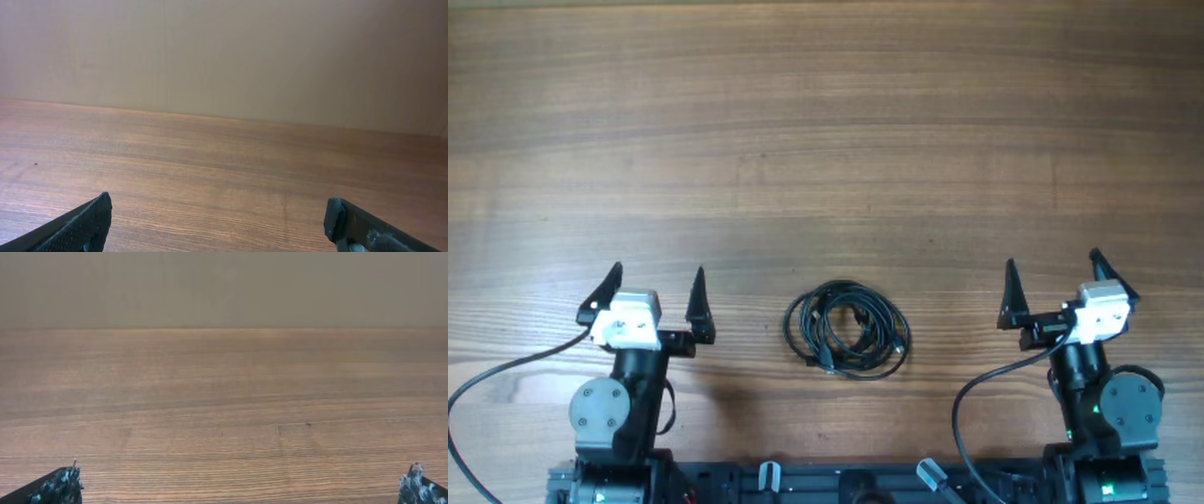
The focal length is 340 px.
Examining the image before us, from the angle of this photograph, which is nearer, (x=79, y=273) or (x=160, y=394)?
(x=160, y=394)

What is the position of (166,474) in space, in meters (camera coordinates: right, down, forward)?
(-0.054, 0.092, 0.327)

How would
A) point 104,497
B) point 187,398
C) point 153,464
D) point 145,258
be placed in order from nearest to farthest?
point 104,497 < point 153,464 < point 187,398 < point 145,258

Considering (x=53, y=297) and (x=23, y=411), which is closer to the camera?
(x=23, y=411)

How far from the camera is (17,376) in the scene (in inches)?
19.01

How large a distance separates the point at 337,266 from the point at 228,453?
405 mm

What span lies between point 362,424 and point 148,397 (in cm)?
26.4

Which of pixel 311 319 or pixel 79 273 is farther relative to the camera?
pixel 311 319

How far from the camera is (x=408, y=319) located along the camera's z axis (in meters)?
0.63

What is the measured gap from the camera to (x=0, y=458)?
1.137 ft

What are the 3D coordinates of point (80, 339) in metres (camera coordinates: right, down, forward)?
(-0.242, -0.065, 0.582)

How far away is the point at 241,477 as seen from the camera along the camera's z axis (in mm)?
321

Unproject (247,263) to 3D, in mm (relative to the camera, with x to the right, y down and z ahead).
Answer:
(40, -196, 571)

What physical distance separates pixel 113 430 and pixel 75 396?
0.09m

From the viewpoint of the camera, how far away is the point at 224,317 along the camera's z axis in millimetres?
621

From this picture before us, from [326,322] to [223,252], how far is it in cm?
23.4

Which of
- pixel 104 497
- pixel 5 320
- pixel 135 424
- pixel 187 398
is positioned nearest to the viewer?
pixel 104 497

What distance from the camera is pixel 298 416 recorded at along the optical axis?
400 millimetres

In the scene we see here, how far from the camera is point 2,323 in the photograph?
61.8cm

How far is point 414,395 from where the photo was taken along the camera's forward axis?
1.423 ft

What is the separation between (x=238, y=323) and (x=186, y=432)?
30.5 centimetres

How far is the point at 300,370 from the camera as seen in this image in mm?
491

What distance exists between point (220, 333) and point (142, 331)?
0.14m
